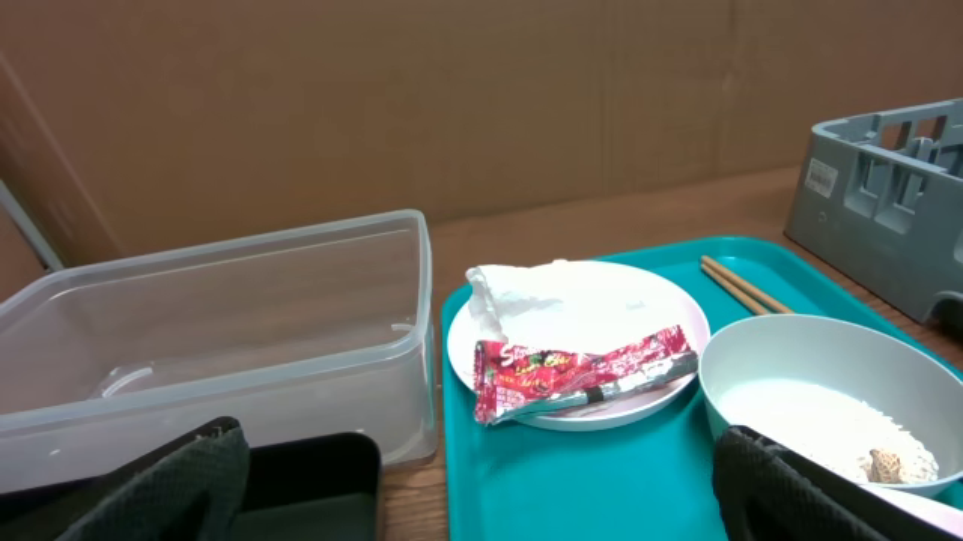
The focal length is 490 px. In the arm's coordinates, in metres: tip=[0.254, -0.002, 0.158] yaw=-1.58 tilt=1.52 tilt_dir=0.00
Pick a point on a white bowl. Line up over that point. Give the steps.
White bowl: at (817, 350)
Going straight down, the gripper lands: below the picture
Offset right in the picture ≈ 0.182 m
Offset up in the picture ≈ 0.160 m
Picture right, in the arm's axes = (cos(yaw), sin(yaw)) = (cos(-1.58), sin(-1.58)) = (-0.009, -1.000)
Picture up, in the arm's axes = (-sin(yaw), cos(yaw)) = (1.000, -0.009)
Move = offset right × picture right + offset up × picture up = 0.182 × (-0.009, -1.000) + 0.160 × (1.000, -0.009) = (0.158, -0.183) m
New position = tip + move = (0.254, -0.002) + (0.158, -0.183) = (0.412, -0.185) m
Length of the move = √(0.158² + (-0.183)²) = 0.242 m
Lined up already (within 0.02 m)? 0.242 ≥ 0.02, so no
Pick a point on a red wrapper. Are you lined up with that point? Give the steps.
Red wrapper: at (527, 376)
Going straight down, the gripper lands: below the picture
Offset right in the picture ≈ 0.011 m
Offset up in the picture ≈ 0.160 m
Picture right, in the arm's axes = (cos(yaw), sin(yaw)) = (cos(-1.58), sin(-1.58)) = (-0.009, -1.000)
Picture up, in the arm's axes = (-sin(yaw), cos(yaw)) = (1.000, -0.009)
Move = offset right × picture right + offset up × picture up = 0.011 × (-0.009, -1.000) + 0.160 × (1.000, -0.009) = (0.160, -0.012) m
New position = tip + move = (0.254, -0.002) + (0.160, -0.012) = (0.414, -0.014) m
Length of the move = √(0.160² + (-0.012)²) = 0.160 m
Lined up (within 0.02 m)? 0.160 ≥ 0.02, so no
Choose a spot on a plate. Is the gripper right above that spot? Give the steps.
Plate: at (673, 308)
Going straight down, the gripper lands: below the picture
Offset right in the picture ≈ 0.125 m
Offset up in the picture ≈ 0.240 m
Picture right, in the arm's axes = (cos(yaw), sin(yaw)) = (cos(-1.58), sin(-1.58)) = (-0.009, -1.000)
Picture up, in the arm's axes = (-sin(yaw), cos(yaw)) = (1.000, -0.009)
Move = offset right × picture right + offset up × picture up = 0.125 × (-0.009, -1.000) + 0.240 × (1.000, -0.009) = (0.239, -0.127) m
New position = tip + move = (0.254, -0.002) + (0.239, -0.127) = (0.493, -0.129) m
Length of the move = √(0.239² + (-0.127)²) = 0.271 m
Lined up (within 0.02 m)? 0.271 ≥ 0.02, so no
